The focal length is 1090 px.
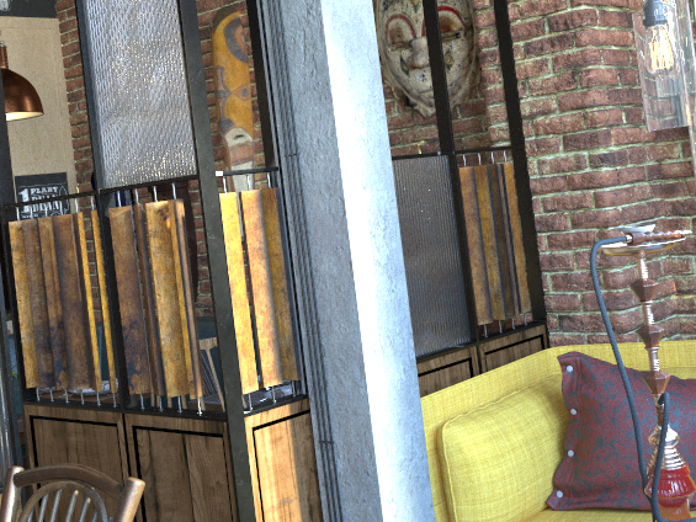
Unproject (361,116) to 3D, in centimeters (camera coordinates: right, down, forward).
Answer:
(3, -37, 272)

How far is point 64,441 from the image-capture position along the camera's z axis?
3.18 meters

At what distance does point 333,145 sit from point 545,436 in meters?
1.10

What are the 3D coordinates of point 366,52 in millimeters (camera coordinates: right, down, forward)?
(47, -535, 2749)

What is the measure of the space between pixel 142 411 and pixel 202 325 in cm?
230

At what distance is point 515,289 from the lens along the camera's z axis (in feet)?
11.7

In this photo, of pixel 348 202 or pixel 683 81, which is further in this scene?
pixel 348 202

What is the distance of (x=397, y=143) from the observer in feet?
14.7

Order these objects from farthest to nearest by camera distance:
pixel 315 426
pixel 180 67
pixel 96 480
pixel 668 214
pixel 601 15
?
pixel 668 214 > pixel 601 15 > pixel 315 426 > pixel 180 67 > pixel 96 480

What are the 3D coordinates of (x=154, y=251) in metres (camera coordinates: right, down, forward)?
(-0.50, -0.02, 2.78)

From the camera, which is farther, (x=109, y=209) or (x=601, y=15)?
(x=601, y=15)

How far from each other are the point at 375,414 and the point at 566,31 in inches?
59.6

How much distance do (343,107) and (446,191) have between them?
77 cm

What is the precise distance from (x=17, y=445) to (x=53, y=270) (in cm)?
99

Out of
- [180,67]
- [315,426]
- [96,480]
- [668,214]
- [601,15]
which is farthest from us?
[668,214]

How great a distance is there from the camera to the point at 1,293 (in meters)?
2.22

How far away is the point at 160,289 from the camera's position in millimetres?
2790

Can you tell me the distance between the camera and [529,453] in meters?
3.07

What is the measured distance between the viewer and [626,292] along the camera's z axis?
3.51m

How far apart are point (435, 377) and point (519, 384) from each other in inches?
11.3

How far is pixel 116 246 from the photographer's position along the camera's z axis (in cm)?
290

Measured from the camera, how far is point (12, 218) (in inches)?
130

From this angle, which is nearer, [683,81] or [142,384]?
[683,81]
